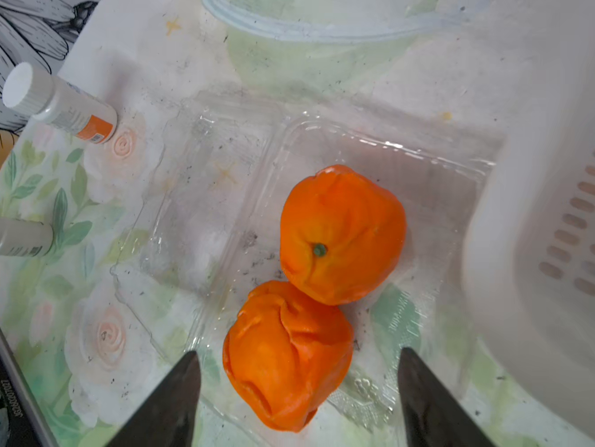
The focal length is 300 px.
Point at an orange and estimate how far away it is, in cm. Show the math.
Pixel: (341, 216)
Edge pixels: (305, 293), (371, 181)
Size in pixels = √((371 − 305)² + (293 − 181)²) = 130 px
True size ≈ 6.5 cm
Depth = focal length × true size / size in pixels = 300 × 6.5 / 130 = 15.0 cm
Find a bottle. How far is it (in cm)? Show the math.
Pixel: (39, 95)
Edge pixels: (50, 124), (70, 84)
Size in pixels = √((70 − 50)² + (124 − 84)²) = 45 px
True size ≈ 3.9 cm
Depth = focal length × true size / size in pixels = 300 × 3.9 / 45 = 26.0 cm
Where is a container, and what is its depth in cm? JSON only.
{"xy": [243, 147], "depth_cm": 25.7}
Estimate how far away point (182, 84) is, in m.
0.298
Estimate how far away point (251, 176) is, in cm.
24.9
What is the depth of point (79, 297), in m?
0.289
